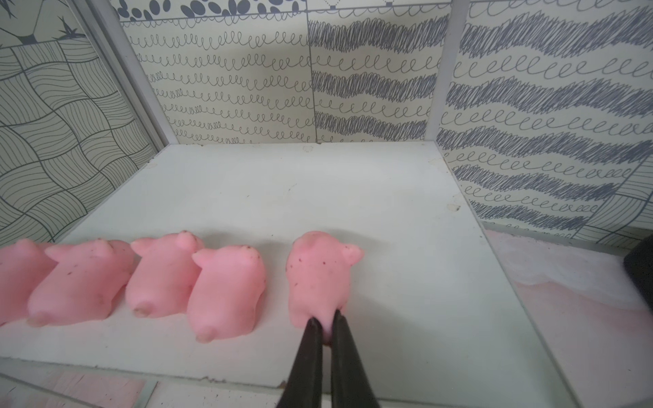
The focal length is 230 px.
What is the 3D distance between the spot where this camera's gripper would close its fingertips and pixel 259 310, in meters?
0.039

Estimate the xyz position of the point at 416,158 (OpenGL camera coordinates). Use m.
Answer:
(0.085, 0.035, -0.208)

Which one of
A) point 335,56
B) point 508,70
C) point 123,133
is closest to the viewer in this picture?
point 508,70

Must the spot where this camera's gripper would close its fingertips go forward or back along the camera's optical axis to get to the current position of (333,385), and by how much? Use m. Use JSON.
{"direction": "back", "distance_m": 0.026}

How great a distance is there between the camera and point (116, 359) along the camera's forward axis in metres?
0.105

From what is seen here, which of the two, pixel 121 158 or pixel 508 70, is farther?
pixel 121 158

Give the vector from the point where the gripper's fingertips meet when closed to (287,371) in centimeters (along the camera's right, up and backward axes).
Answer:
(-1.6, -1.8, -0.2)

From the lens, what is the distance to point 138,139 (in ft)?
1.675

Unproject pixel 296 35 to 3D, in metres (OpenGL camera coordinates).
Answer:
(-0.037, 0.212, -0.316)

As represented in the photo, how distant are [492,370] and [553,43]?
1.022ft

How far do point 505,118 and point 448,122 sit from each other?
6.5cm

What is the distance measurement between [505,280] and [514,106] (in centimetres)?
25.7

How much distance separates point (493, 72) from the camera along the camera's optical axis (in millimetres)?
267

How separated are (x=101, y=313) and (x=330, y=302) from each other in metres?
0.119

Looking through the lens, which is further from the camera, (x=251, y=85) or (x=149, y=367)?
(x=251, y=85)

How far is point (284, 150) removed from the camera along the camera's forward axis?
231 mm

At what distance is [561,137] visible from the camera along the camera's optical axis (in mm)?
281

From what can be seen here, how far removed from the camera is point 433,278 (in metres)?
0.122

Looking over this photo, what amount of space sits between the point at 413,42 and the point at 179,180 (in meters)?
0.297

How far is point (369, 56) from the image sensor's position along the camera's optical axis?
0.987 ft

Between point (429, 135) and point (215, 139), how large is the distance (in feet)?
1.422

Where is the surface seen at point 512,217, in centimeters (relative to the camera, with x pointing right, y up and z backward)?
(30.3, -2.7, -36.5)

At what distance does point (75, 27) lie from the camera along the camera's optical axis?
388 mm

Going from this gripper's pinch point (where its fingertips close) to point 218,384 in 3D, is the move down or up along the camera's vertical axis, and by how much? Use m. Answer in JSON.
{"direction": "down", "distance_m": 0.023}

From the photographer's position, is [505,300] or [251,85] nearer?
[505,300]

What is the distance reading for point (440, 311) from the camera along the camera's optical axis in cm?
11.0

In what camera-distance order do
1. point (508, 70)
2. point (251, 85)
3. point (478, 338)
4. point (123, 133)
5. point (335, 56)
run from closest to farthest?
point (478, 338) < point (508, 70) < point (335, 56) < point (251, 85) < point (123, 133)
